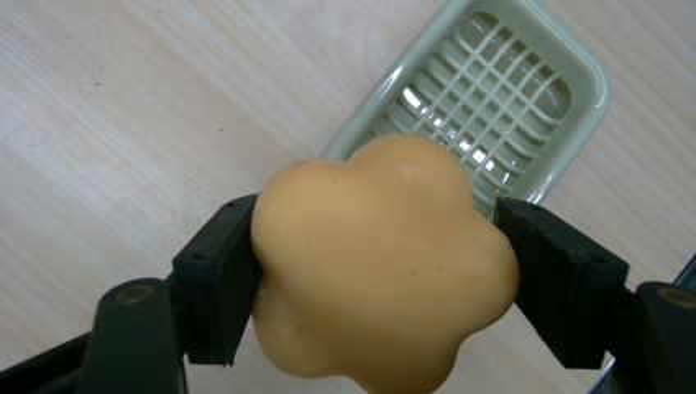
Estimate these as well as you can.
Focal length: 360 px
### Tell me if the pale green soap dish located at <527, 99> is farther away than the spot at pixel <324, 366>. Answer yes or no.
yes

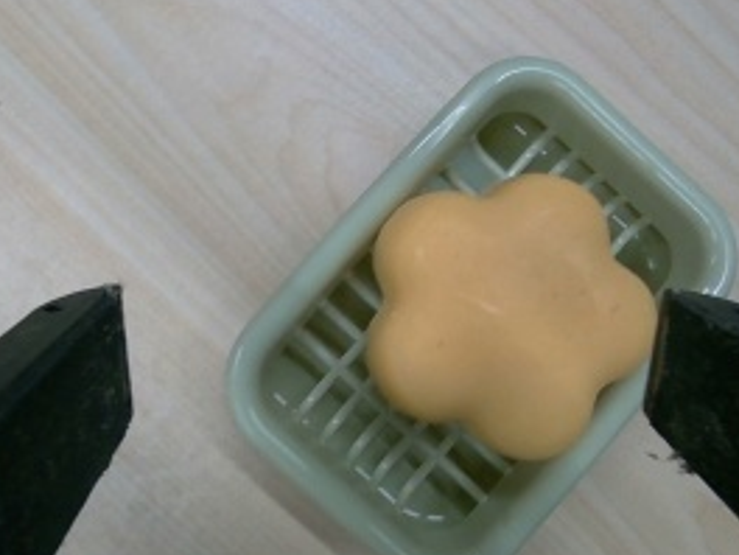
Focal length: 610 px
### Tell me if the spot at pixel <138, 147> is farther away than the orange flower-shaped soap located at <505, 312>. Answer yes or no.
yes

